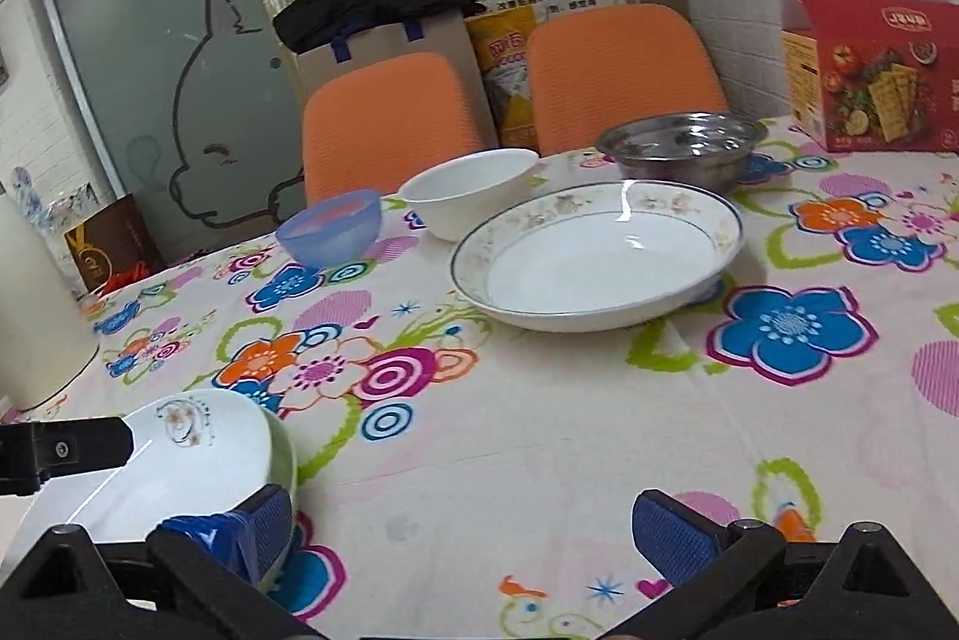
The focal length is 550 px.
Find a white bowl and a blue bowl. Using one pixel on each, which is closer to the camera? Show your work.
White bowl: pixel (591, 257), depth ≈ 34.5 cm
Blue bowl: pixel (335, 231), depth ≈ 42.0 cm
Comparison: 34.5 < 42.0
Closer: white bowl
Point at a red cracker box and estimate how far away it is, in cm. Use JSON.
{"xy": [887, 70], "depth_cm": 33.0}
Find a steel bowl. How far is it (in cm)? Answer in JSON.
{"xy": [696, 136], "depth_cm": 40.9}
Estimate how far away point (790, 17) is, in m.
0.403
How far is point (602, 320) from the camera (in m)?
0.242
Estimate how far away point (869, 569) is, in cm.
7.0
